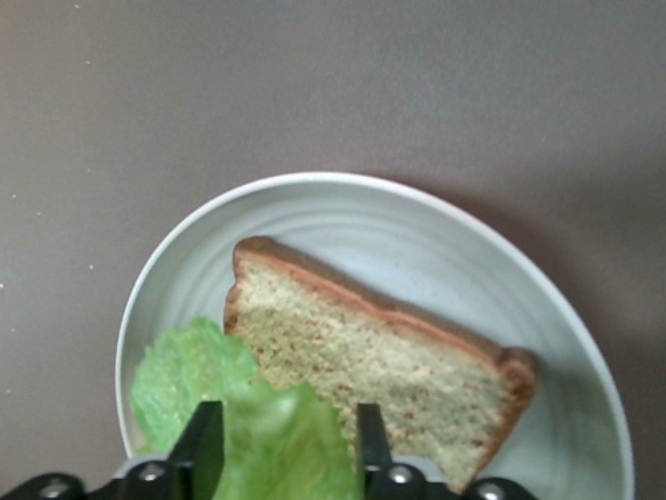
From where the camera sits, does the point at (461, 327) lie nearer than the beige plate located at (561, 310)? no
Which one is closer up, the ruffled green lettuce leaf located at (275, 458) or the point at (157, 83)? the ruffled green lettuce leaf located at (275, 458)
How far is the beige plate located at (561, 310) from the point at (157, 83)? 18.5 cm
